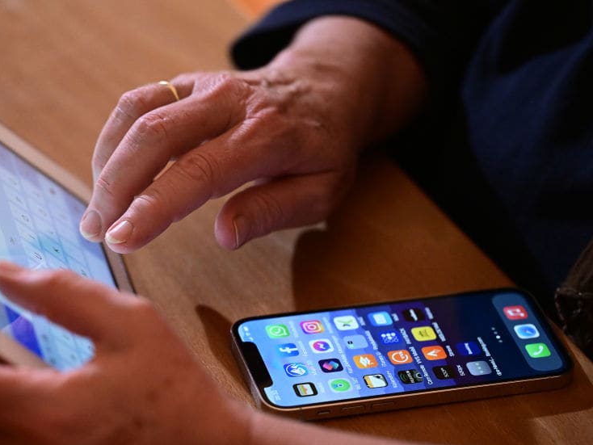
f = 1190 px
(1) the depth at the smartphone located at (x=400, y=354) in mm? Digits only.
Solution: 534
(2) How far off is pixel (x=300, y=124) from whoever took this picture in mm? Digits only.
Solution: 613
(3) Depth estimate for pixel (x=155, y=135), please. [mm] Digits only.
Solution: 562
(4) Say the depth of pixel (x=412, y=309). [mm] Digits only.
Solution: 561
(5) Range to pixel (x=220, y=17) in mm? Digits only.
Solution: 791
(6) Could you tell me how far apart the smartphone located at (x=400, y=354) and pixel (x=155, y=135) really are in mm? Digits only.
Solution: 152
